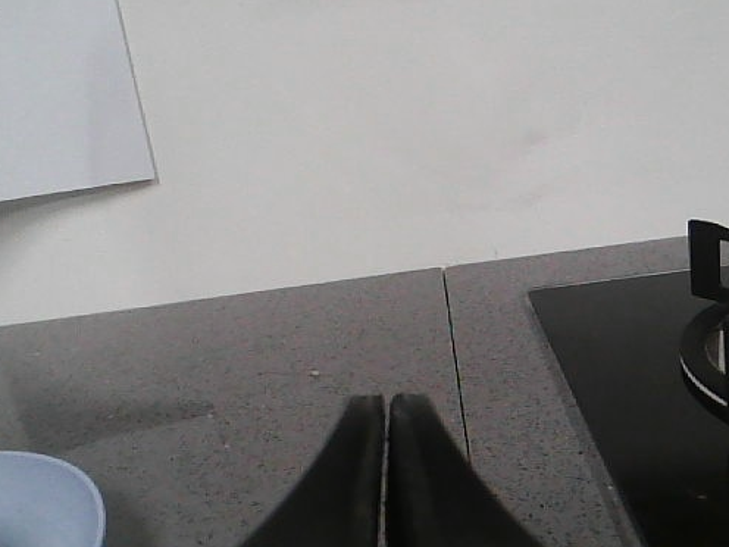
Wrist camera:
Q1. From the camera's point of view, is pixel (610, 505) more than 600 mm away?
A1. no

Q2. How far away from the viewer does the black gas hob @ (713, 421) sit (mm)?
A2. Relative to the camera, the black gas hob @ (713, 421) sits at a depth of 342 mm.

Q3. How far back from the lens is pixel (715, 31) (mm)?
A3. The distance between the lens and pixel (715, 31) is 570 mm.

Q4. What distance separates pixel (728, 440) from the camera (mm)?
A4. The distance between the lens and pixel (728, 440) is 324 mm.

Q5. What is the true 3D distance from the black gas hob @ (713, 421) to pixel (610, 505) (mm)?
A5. The real-world distance between the black gas hob @ (713, 421) and pixel (610, 505) is approximately 77 mm.

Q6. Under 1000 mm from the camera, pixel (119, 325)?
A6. yes

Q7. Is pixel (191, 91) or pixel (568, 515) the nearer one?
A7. Between pixel (191, 91) and pixel (568, 515), the one closer to the camera is pixel (568, 515).

